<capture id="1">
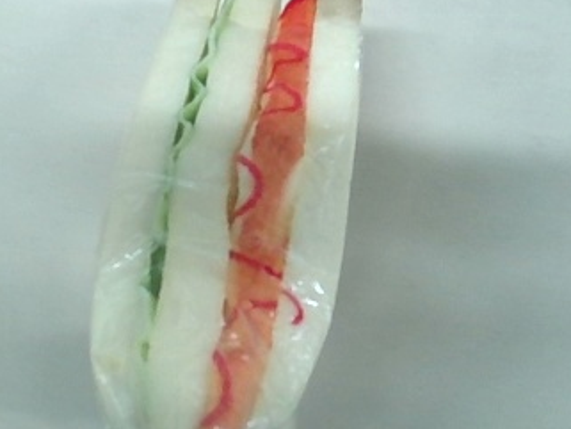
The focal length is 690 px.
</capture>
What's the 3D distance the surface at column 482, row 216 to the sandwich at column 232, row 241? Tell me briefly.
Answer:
About 0.140 m.
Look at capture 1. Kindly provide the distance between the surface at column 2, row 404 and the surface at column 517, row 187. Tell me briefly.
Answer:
Around 0.201 m, point to point.
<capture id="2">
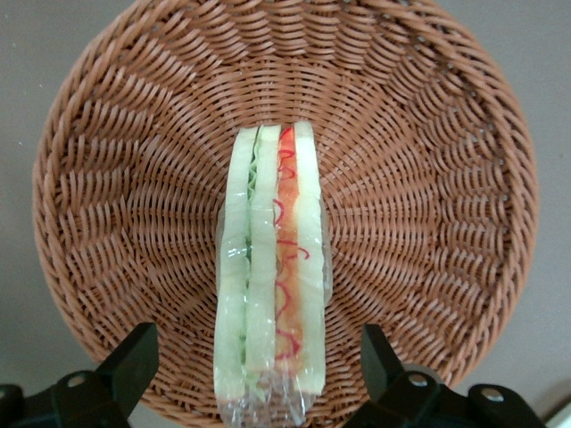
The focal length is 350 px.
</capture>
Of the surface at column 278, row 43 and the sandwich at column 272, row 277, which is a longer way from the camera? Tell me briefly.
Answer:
I'd go with the surface at column 278, row 43.
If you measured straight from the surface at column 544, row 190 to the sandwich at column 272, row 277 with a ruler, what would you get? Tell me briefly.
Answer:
Just about 0.221 m.
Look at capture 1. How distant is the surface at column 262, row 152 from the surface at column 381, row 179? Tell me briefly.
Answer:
Somewhere around 0.112 m.
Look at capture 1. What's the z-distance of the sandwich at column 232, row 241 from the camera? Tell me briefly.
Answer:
It's roughly 0.122 m from the lens.
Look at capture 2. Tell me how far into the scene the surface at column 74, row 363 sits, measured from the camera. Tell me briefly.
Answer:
0.280 m, roughly.
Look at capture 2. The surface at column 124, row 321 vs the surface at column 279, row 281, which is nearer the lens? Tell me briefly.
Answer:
The surface at column 279, row 281, by the look of it.
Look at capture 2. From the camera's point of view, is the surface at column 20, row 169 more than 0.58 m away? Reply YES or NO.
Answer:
NO
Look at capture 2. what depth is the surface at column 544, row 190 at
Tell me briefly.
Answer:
I'd estimate 0.251 m.
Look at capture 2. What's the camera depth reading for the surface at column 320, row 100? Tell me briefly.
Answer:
It's 0.227 m away.
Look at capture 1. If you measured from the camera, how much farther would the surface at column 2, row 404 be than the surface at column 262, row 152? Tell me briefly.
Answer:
Roughly 0.126 m.
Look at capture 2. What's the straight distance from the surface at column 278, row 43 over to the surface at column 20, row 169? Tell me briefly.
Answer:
Around 0.205 m, point to point.
